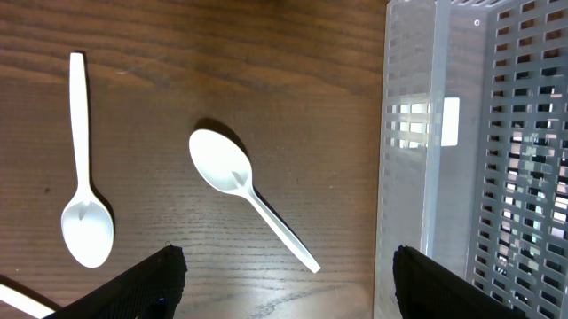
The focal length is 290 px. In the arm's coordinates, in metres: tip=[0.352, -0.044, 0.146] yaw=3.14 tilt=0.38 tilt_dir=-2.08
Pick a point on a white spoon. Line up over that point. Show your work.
White spoon: pixel (222, 162)
Where the gripper would land: (250, 178)
Offset right in the image ≈ -0.022 m
Offset up in the image ≈ 0.015 m
Image right, in the arm's axes = (cos(yaw), sin(yaw)) = (cos(3.14), sin(3.14)) = (-1.000, 0.002)
Image up, in the arm's axes = (-sin(yaw), cos(yaw)) = (-0.002, -1.000)
Move = offset right · image right + offset up · image up = -0.022 · (-1.000, 0.002) + 0.015 · (-0.002, -1.000) = (0.022, -0.015) m
New position = tip + move = (0.352, -0.044) + (0.022, -0.015) = (0.374, -0.059) m
Distance to move = √(0.022² + (-0.015)²) = 0.027 m
Lined up before moving (within 0.02 m)? 0.027 ≥ 0.02, so no
